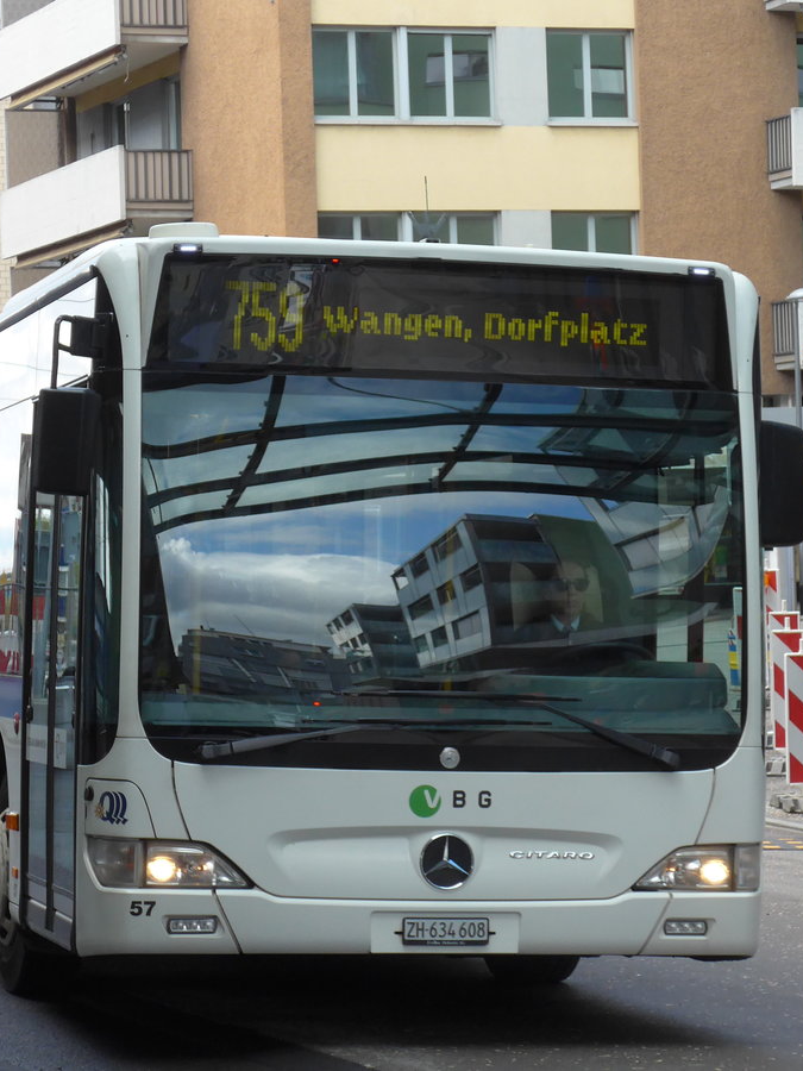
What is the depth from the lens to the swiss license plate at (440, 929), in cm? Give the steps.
Edge pixels: (401, 931), (490, 931)
Actual size across the line of sight ~ 31.6 cm
Size in pixels = 490 - 401 = 89 px
Focal length ~ 3990 px
Depth = focal length * actual size / size in pixels = 3990 * 31.6 / 89 = 1416.7 cm
